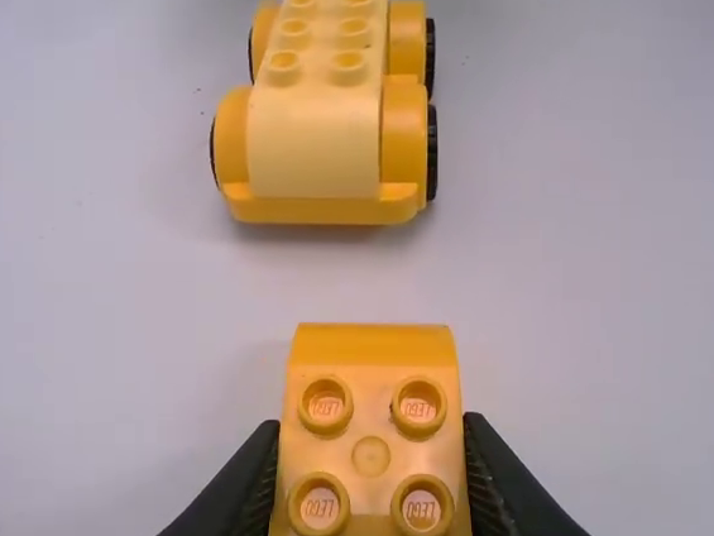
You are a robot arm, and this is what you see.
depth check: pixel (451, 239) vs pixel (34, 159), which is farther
pixel (34, 159)

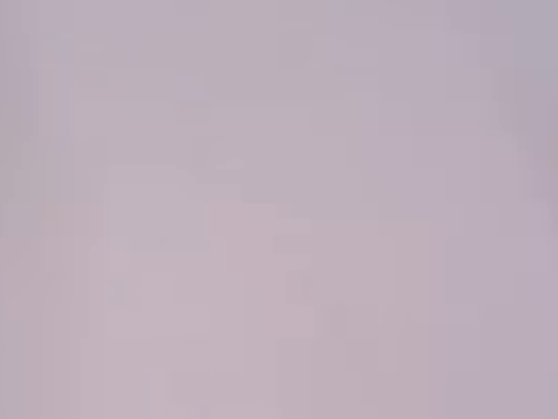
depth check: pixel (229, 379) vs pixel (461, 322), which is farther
pixel (461, 322)

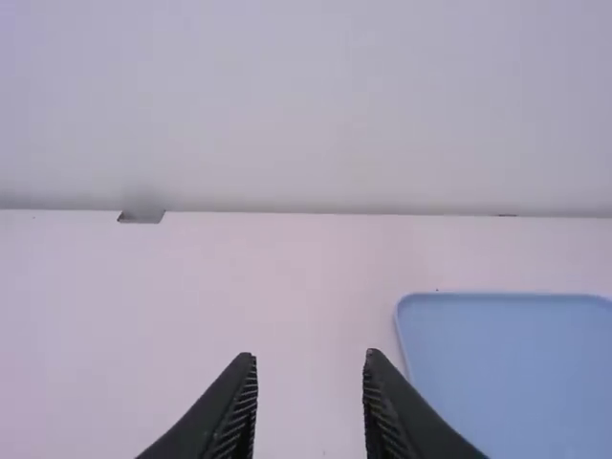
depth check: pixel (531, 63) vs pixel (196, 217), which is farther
pixel (196, 217)

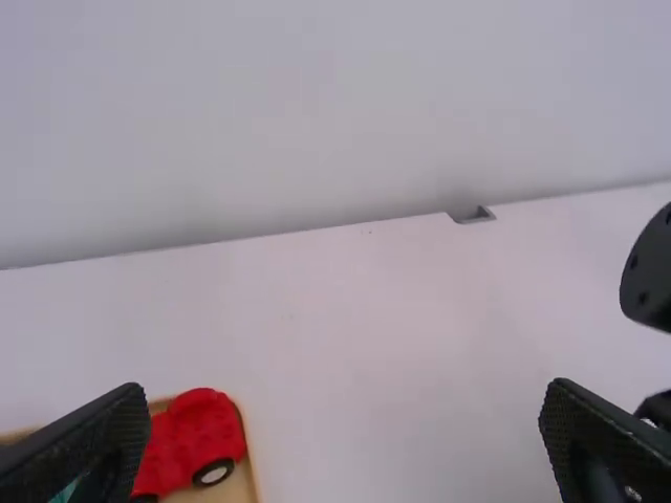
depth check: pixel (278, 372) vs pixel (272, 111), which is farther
pixel (272, 111)

